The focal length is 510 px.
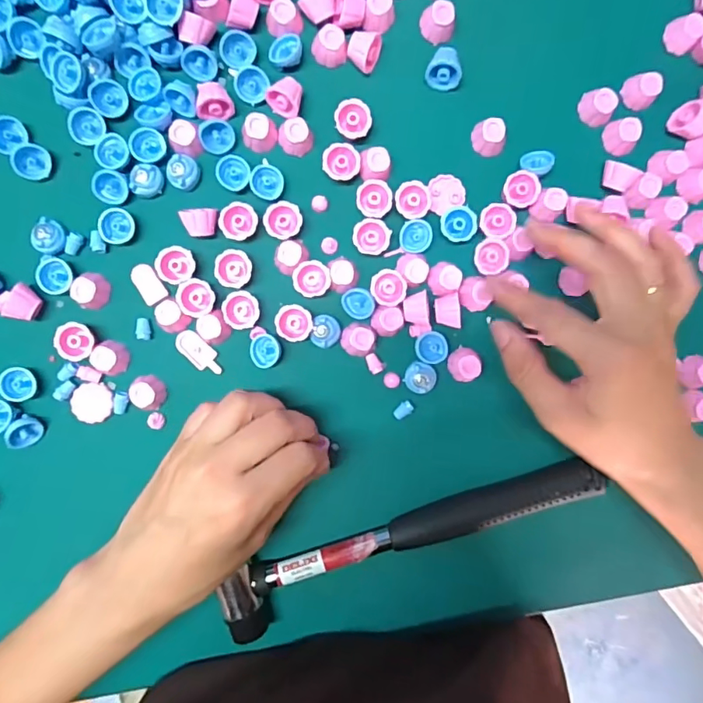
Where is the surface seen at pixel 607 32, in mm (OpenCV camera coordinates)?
(158, -197, 314)

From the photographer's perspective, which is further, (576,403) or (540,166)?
(540,166)

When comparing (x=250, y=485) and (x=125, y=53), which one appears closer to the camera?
(x=250, y=485)

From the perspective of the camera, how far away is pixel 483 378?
31.2 centimetres

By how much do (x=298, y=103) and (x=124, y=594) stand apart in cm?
26.8

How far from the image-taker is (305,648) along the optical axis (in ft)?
1.022

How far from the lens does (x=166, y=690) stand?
28.9 cm

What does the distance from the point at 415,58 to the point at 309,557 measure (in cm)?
29.9

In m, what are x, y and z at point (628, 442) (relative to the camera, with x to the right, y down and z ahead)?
(0.137, 0.045, 0.251)

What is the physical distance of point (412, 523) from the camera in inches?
11.99

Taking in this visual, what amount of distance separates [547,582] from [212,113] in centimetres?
35.1

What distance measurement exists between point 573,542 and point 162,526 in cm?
25.1

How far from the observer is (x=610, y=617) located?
3.549 ft

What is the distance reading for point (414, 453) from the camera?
310 mm

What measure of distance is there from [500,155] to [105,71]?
0.759 ft

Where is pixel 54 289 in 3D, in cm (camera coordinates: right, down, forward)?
(-16.8, -3.5, 28.9)

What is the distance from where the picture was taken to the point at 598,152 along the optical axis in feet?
1.018

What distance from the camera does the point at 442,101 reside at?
0.997ft

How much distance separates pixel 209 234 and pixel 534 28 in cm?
23.4

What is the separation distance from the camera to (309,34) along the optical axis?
0.961ft

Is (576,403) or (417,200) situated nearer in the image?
(576,403)
